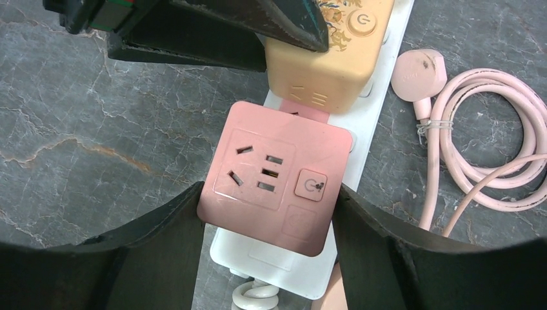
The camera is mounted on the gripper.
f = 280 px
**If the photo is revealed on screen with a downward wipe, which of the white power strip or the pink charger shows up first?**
The pink charger

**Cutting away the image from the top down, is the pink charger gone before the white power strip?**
Yes

